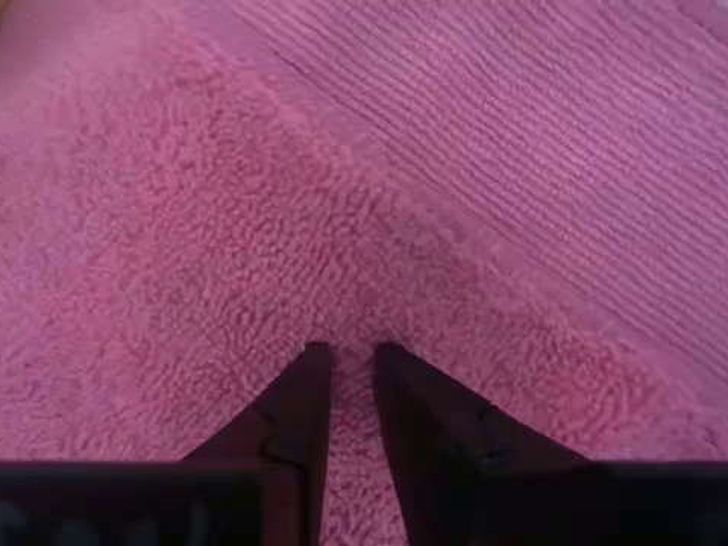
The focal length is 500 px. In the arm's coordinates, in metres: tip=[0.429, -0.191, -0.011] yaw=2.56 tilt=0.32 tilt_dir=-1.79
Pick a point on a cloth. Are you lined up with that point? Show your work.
Cloth: pixel (275, 228)
Going straight down, the gripper lands at: (352, 359)
Error right in the image ≈ -0.018 m
Error up in the image ≈ 0.029 m
Image right, in the arm's axes = (cos(yaw), sin(yaw)) = (cos(2.56), sin(2.56)) = (-0.836, 0.549)
Image up, in the arm's axes = (-sin(yaw), cos(yaw)) = (-0.549, -0.836)
Move = error right × image right + error up × image up = -0.018 × (-0.836, 0.549) + 0.029 × (-0.549, -0.836) = (-0.001, -0.034) m
New position = tip + move = (0.429, -0.191) + (-0.001, -0.034) = (0.428, -0.225) m
Distance to move = √((-0.001)² + (-0.034)²) = 0.034 m
Lined up (within 0.02 m)? 0.034 ≥ 0.02, so no
